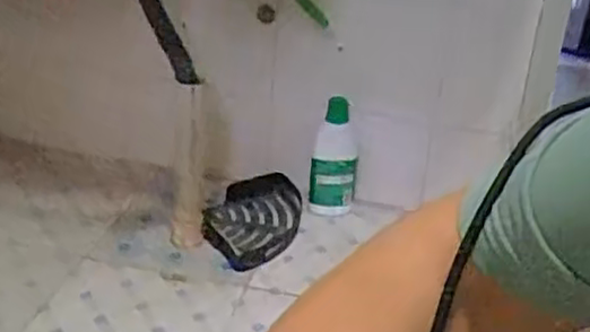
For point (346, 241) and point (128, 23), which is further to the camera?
point (346, 241)

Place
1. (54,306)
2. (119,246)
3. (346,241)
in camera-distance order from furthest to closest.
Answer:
1. (346,241)
2. (119,246)
3. (54,306)

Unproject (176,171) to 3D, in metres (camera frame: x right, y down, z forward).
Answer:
(-0.228, 0.010, 1.532)

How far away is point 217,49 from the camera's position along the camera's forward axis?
1.36 meters

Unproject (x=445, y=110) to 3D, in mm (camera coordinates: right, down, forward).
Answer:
(302, -112, 1556)

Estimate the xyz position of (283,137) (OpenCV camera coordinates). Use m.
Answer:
(-0.022, -0.054, 1.474)

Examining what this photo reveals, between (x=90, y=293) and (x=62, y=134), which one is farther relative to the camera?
(x=62, y=134)

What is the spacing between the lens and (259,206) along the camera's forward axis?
149.2 cm

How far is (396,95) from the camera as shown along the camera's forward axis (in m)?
1.43

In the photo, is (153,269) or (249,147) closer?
(153,269)

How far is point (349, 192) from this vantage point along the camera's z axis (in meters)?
1.53

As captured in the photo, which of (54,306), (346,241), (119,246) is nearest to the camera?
(54,306)

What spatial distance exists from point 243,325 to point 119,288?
0.679 ft

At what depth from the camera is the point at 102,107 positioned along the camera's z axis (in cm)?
147.1

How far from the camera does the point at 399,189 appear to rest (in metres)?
1.56

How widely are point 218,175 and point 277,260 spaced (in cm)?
25.8

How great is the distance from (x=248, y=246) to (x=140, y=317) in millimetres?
268

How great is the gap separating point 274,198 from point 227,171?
11.1cm

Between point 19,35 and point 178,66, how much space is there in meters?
0.29

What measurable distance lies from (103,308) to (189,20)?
475mm

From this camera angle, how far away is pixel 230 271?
137.5 centimetres

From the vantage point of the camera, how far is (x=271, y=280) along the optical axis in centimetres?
134.7

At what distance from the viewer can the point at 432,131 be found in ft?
4.92
